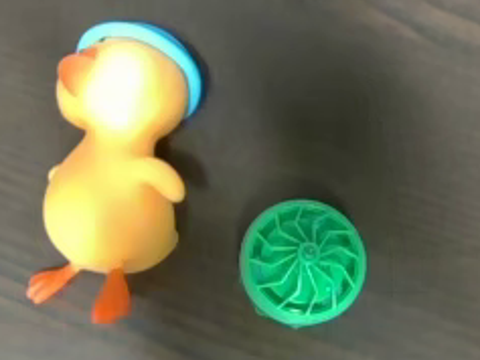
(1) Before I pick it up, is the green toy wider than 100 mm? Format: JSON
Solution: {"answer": false}
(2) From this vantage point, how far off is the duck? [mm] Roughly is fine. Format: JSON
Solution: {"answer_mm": 255}
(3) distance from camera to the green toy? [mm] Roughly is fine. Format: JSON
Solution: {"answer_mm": 265}
